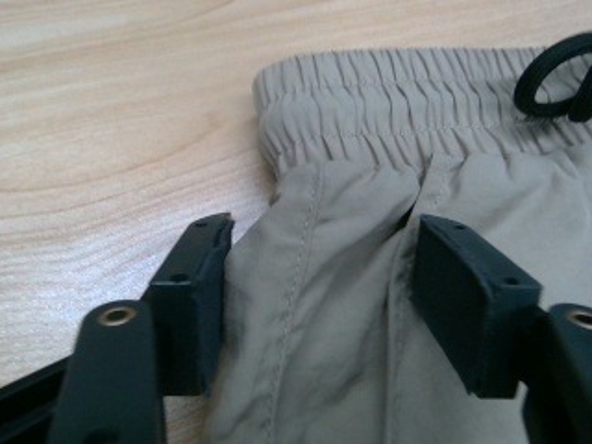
Determine the distance from the elastic waistband seen at x=374, y=102 to the spot at pixel x=283, y=291.
Answer:
About 8.1 centimeters.
Determine the distance from the spot at pixel x=339, y=135 to the spot at pixel x=134, y=158.
Answer:
About 6.6 centimeters.
Determine the distance from the spot at pixel x=380, y=224 to the spot at pixel x=6, y=185.
Answer:
About 11.1 centimeters.
Determine the distance from the spot at pixel x=172, y=21 to the spot at pixel x=504, y=357.
Answer:
About 16.1 centimeters.
Can you tell how far the elastic waistband seen at x=374, y=102 is from the camera?
Answer:
About 13.9 centimeters.
